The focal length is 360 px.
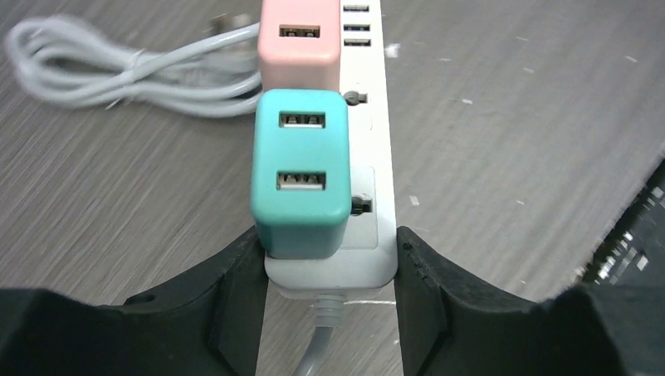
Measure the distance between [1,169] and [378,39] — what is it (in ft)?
0.878

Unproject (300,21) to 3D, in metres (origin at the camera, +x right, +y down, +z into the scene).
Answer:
(-0.010, -0.051, 0.109)

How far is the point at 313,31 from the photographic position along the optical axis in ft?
0.363

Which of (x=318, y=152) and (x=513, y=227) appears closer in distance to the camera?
(x=318, y=152)

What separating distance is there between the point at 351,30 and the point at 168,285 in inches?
5.22

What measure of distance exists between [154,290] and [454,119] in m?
0.217

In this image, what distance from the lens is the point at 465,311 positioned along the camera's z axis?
63mm

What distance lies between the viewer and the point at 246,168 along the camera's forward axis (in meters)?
0.244

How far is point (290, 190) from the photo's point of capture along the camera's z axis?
0.319ft

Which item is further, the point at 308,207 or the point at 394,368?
the point at 394,368

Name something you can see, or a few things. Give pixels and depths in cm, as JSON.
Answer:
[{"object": "pink plug", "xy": [299, 34], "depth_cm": 11.2}, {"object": "white strip", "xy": [369, 154], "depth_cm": 14.7}, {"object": "tabletop", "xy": [524, 138], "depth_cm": 24.3}, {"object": "teal plug", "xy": [300, 174], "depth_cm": 10.0}]

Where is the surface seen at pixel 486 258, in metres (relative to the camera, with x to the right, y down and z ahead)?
(0.103, 0.047, 0.237)

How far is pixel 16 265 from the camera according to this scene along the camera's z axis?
24.0cm

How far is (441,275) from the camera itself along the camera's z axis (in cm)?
9.0

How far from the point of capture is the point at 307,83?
114mm

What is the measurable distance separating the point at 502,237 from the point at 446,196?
4.6cm

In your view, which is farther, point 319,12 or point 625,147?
point 625,147

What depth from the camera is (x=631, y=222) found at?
23.8 centimetres
